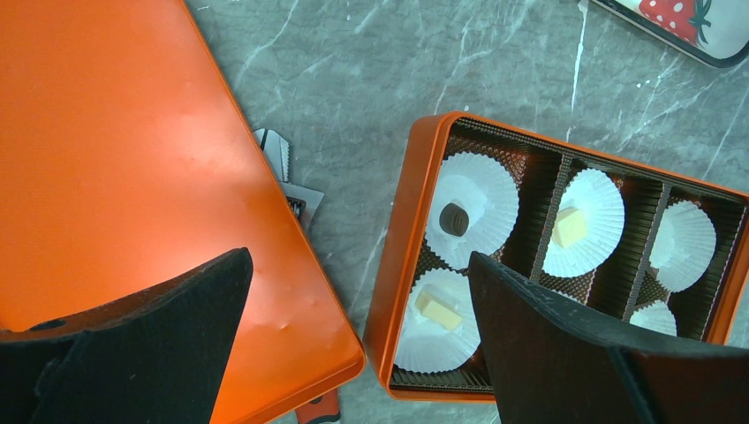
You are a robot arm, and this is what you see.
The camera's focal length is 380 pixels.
Would a move to the left bring the gripper in line with the orange box at (541, 161)?
nope
L/R offset to the white pleated paper cup at (435, 349) from the tips?
right: 5.6 cm
How far ahead of the fingertips, in the direction they point, is the orange box at (541, 161)?
14.0 cm
I need the approach-axis distance from the fingertips to the white pleated paper cup at (435, 349).
2.8 cm
